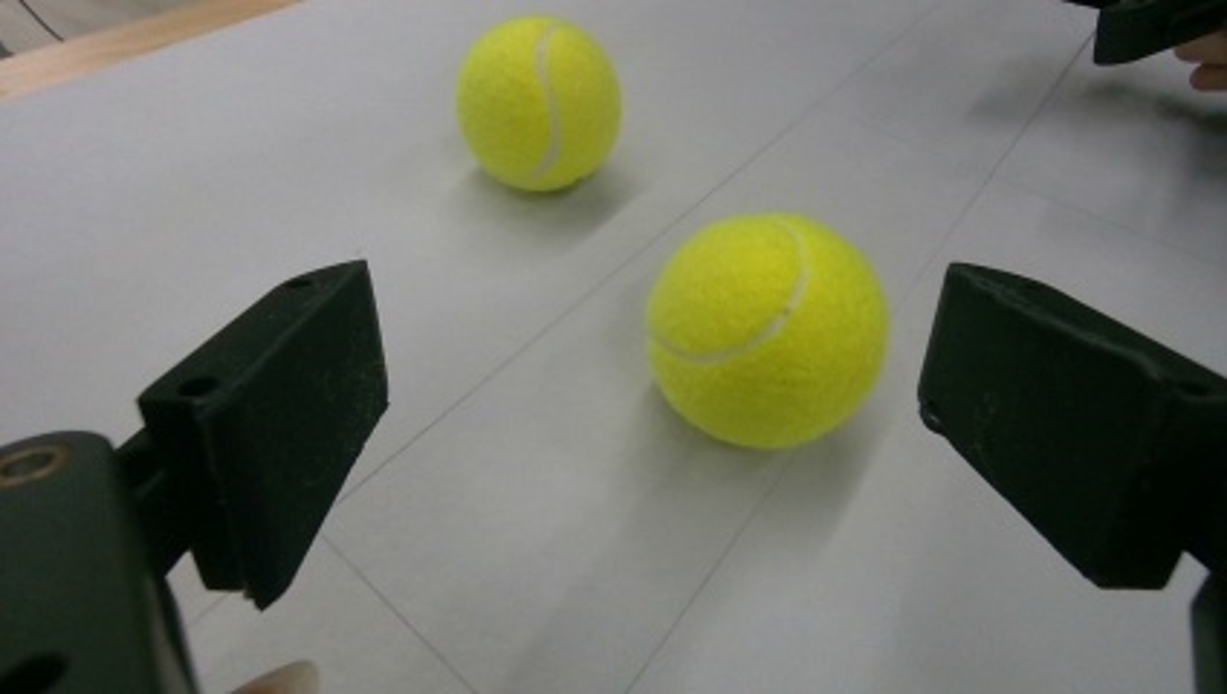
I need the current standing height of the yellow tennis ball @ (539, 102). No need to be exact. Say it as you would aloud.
Six centimetres.
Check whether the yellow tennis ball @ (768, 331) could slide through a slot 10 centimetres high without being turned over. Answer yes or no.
Yes.
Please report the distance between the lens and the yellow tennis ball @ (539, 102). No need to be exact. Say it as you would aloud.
Twenty-two centimetres.
